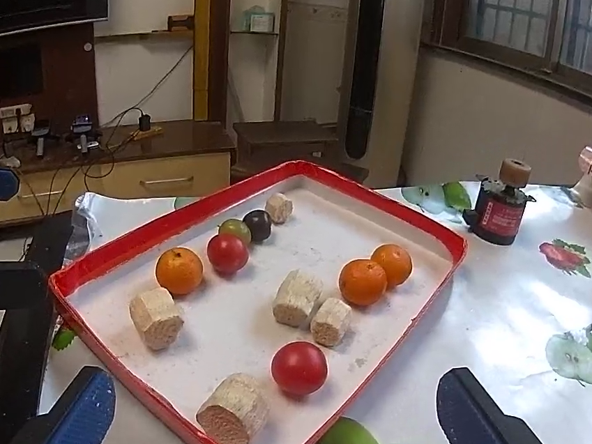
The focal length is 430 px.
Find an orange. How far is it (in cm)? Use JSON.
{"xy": [360, 279], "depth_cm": 31.4}
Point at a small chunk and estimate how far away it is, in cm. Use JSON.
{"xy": [155, 314], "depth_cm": 25.7}
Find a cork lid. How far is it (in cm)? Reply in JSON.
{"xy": [515, 172], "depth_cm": 39.5}
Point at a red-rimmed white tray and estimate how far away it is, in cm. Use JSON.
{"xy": [341, 219], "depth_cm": 42.7}
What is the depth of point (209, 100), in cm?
208.6
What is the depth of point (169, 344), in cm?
27.3
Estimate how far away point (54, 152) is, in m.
1.73
